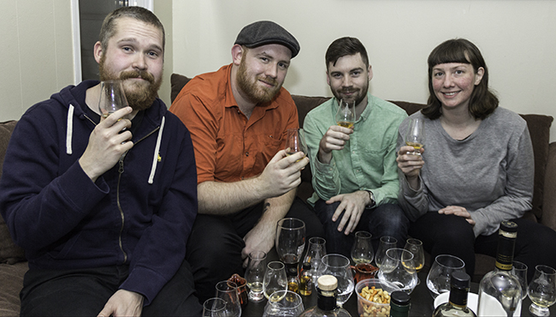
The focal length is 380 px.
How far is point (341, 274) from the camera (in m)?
1.26
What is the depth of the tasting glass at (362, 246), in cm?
149.9
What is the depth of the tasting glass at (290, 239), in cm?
141.2
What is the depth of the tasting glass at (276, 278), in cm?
125.9
